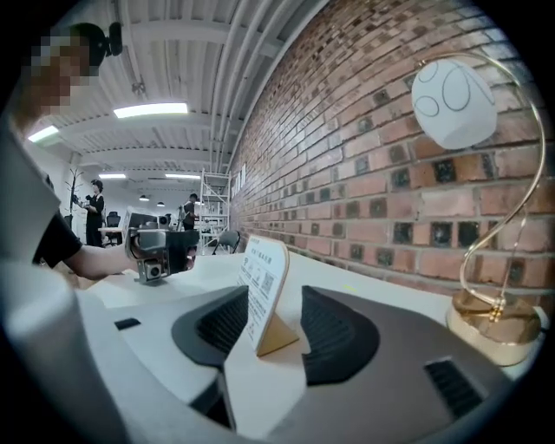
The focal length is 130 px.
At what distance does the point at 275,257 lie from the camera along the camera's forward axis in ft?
0.432

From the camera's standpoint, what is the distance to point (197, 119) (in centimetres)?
179.7

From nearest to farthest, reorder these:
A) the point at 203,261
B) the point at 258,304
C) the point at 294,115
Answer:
the point at 258,304
the point at 203,261
the point at 294,115

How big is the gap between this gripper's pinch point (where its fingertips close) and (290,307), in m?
0.130

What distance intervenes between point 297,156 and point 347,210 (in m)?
0.363

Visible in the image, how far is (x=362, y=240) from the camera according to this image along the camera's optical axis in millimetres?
311

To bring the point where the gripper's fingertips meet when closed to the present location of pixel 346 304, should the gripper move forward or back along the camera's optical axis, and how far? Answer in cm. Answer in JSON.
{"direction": "back", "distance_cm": 4.1}

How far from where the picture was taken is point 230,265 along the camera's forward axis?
0.377 metres

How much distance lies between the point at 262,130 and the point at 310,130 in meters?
0.735

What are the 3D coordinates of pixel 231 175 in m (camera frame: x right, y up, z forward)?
(-0.943, 0.961, 2.592)

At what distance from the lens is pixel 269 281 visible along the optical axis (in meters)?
0.126

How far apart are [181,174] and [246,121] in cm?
280.5

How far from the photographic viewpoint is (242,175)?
5.306 ft

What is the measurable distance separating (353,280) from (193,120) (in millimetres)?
2977

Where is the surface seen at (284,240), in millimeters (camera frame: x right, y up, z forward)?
(42, -101, 674)

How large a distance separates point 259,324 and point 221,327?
2.70 inches

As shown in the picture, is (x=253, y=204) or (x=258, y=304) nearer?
(x=258, y=304)

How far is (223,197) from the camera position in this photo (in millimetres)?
2611

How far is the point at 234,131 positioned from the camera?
213.0cm

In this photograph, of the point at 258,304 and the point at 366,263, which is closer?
the point at 258,304

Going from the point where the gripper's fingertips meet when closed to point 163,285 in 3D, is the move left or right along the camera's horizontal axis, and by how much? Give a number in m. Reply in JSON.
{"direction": "left", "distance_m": 0.237}

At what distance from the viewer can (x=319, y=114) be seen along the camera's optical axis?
42.9 cm

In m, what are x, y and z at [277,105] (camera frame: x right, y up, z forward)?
(0.008, 0.828, 0.755)

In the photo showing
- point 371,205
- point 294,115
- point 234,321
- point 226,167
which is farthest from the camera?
point 226,167

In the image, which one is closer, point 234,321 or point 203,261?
point 234,321

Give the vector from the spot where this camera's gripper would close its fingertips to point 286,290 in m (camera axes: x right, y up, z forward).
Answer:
(0.027, -0.090, 0.146)

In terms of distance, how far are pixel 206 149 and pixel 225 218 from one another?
2096mm
